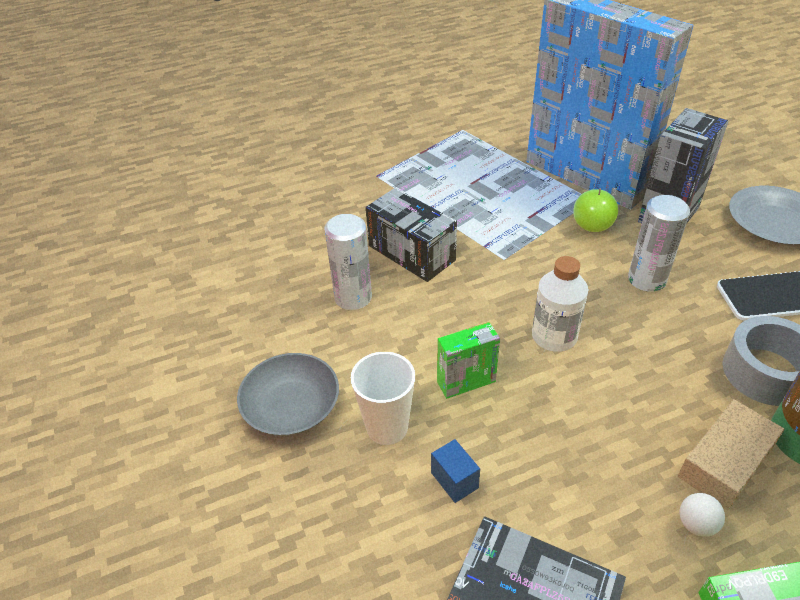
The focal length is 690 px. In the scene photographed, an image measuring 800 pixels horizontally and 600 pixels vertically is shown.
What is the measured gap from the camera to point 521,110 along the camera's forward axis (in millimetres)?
1326

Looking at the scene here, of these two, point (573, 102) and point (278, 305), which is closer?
point (278, 305)

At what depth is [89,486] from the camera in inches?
30.92

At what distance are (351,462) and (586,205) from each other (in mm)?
522

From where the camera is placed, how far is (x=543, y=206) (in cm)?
111.6

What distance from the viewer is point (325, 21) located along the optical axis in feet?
5.380

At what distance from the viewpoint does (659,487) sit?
0.760 meters

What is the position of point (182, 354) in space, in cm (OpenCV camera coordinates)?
(-28.8, 7.2, 92.0)

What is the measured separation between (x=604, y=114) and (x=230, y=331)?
63.2 centimetres

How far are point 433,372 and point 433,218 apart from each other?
230 millimetres

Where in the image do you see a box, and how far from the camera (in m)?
(604, 93), 1.020 m

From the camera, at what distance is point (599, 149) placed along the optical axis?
1.081m

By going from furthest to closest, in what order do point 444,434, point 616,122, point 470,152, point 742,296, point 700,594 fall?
point 470,152
point 616,122
point 742,296
point 444,434
point 700,594

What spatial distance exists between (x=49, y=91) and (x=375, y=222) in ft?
2.879

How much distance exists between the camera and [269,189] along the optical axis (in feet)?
3.852

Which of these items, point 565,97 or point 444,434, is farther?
point 565,97

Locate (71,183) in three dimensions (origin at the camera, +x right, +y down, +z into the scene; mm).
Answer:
(-571, -202, 1207)

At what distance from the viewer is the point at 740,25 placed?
1.550 m
